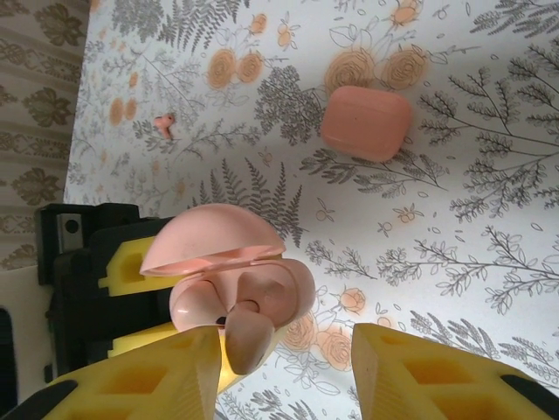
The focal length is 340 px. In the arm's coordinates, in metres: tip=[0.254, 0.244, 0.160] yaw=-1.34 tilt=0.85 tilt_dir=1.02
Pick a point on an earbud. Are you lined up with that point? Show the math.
Earbud: at (163, 122)
Spot straight below the gripper: (286, 339)
Offset right in the picture ≈ -0.273 m
Offset up in the picture ≈ 0.170 m
Picture right, in the arm's axes = (cos(yaw), sin(yaw)) = (cos(-1.34), sin(-1.34)) = (0.229, -0.973)
Picture up, in the arm's axes = (-sin(yaw), cos(yaw)) = (0.973, 0.229)
Move = offset right * picture right + offset up * picture up = -0.273 * (0.229, -0.973) + 0.170 * (0.973, 0.229) = (0.103, 0.305) m
Target = tip + move = (0.254, 0.244) + (0.103, 0.305) = (0.357, 0.549) m
Length of the move = sqrt(0.103^2 + 0.305^2) = 0.322 m
Lined up (within 0.02 m)? 0.322 >= 0.02, so no
